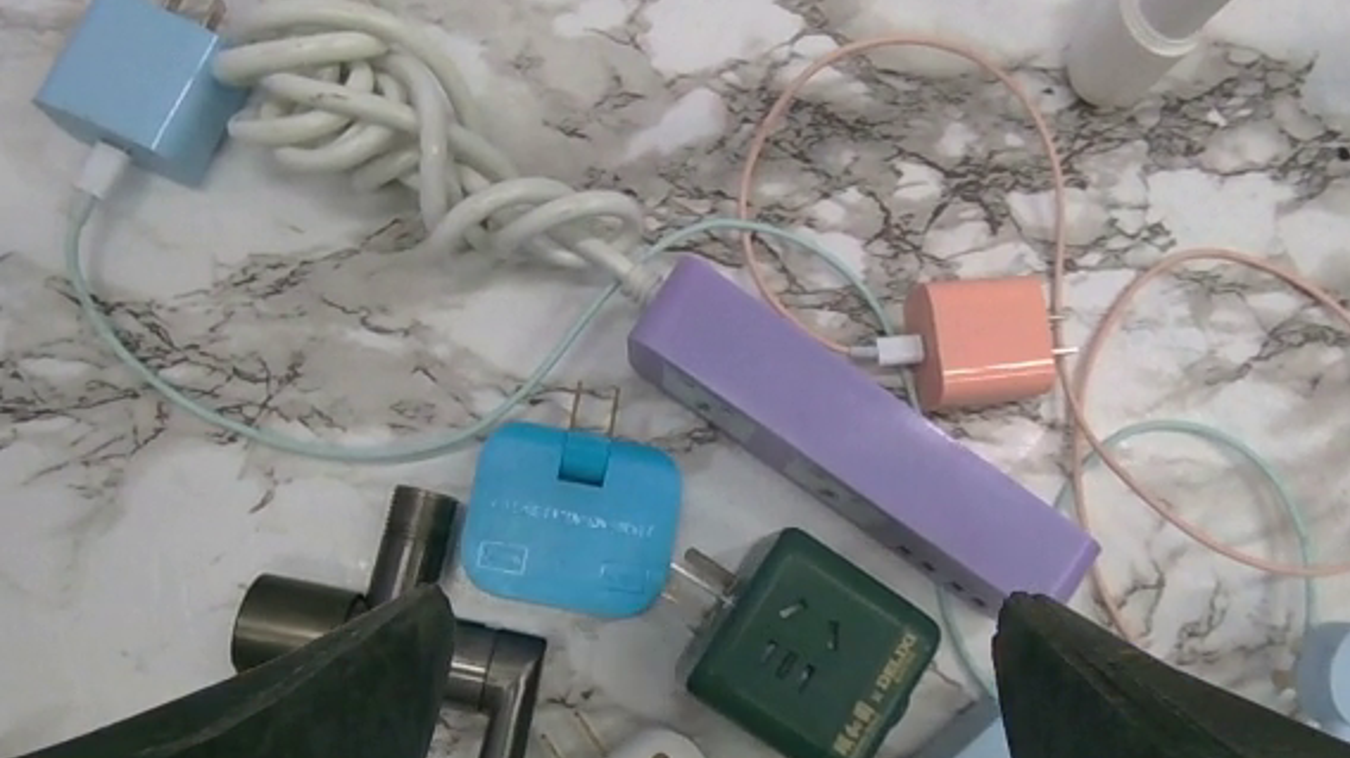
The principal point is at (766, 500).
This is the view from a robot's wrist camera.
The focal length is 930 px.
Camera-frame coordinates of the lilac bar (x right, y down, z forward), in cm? (-0.9, -4.0, 27.4)
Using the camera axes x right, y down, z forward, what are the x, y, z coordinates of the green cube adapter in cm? (1.3, 4.3, 26.1)
